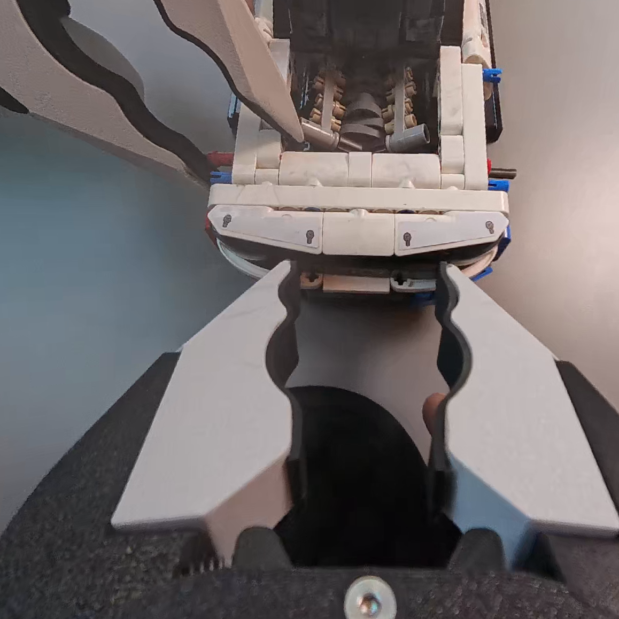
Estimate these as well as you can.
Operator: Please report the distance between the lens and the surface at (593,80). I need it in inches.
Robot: 7.9 inches
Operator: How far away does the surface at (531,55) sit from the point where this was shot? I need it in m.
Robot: 0.209 meters
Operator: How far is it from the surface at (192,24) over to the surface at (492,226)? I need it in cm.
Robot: 10.8 centimeters
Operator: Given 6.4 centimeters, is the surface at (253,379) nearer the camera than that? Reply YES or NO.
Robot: NO
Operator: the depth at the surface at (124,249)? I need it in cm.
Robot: 19.8 centimeters
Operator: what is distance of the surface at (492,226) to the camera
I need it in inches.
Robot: 5.3 inches
